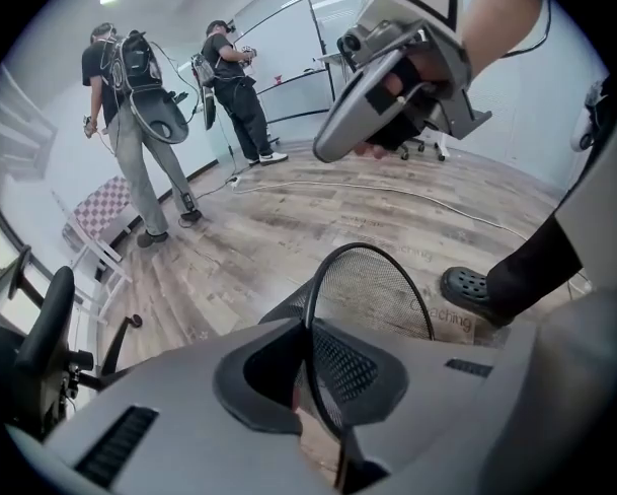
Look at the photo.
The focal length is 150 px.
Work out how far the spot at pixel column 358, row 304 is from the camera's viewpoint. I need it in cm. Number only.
43

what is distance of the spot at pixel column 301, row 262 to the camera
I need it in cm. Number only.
57

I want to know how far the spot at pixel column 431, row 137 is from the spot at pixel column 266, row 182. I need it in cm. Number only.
183

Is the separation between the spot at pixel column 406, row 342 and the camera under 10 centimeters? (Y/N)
Y

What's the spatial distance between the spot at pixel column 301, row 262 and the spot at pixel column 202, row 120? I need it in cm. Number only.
308

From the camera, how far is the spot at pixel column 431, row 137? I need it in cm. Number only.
121

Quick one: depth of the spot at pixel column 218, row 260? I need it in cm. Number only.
67

